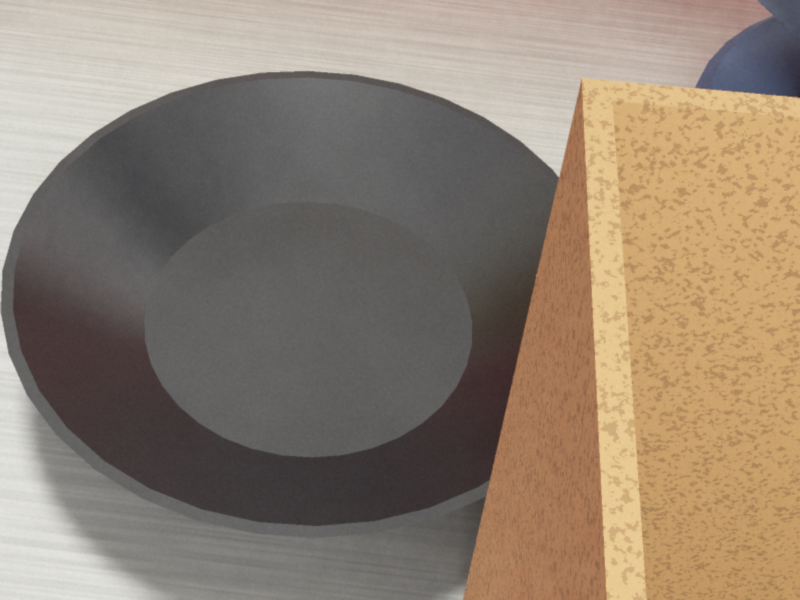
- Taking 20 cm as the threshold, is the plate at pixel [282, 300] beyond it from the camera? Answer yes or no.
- yes
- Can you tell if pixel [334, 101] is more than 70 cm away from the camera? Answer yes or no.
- no
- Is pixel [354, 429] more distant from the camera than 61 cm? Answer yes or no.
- no
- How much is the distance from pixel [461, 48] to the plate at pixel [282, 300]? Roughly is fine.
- 12 cm
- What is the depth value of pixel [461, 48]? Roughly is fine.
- 46 cm
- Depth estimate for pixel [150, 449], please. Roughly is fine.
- 34 cm
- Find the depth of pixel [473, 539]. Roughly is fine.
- 34 cm
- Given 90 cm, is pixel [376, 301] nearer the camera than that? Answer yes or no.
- yes
